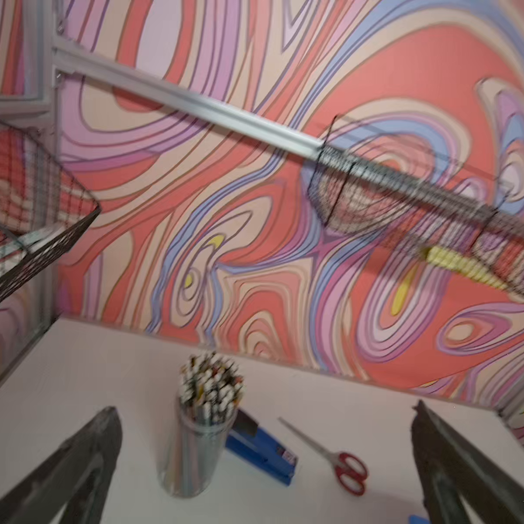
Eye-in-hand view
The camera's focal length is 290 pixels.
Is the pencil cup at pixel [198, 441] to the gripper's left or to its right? left
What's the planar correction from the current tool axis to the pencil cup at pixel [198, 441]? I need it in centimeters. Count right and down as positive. -8.0, 26.8
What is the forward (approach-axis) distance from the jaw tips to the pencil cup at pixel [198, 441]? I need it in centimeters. 16.7
